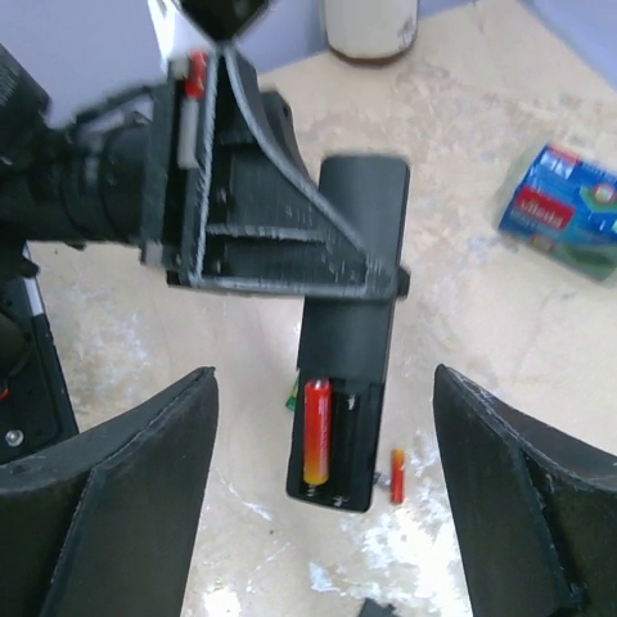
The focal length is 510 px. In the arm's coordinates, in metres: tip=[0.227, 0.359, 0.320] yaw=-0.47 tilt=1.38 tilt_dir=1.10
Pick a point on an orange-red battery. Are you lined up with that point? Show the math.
Orange-red battery: at (316, 388)
Spot straight below the gripper: (327, 436)
Error right in the picture ~ -0.004 m
Error up in the picture ~ 0.017 m
Picture right, in the arm's axes = (cos(yaw), sin(yaw)) = (cos(-0.47), sin(-0.47)) = (0.892, -0.453)
Picture up, in the arm's axes = (-sin(yaw), cos(yaw)) = (0.453, 0.892)
Move = error right * picture right + error up * picture up = -0.004 * (0.892, -0.453) + 0.017 * (0.453, 0.892) = (0.004, 0.017) m
New position = tip + move = (0.227, 0.359) + (0.004, 0.017) = (0.231, 0.376) m
Length of the move = sqrt(0.004**2 + 0.017**2) = 0.017 m
Lined up (within 0.02 m)? 0.017 < 0.02, so yes
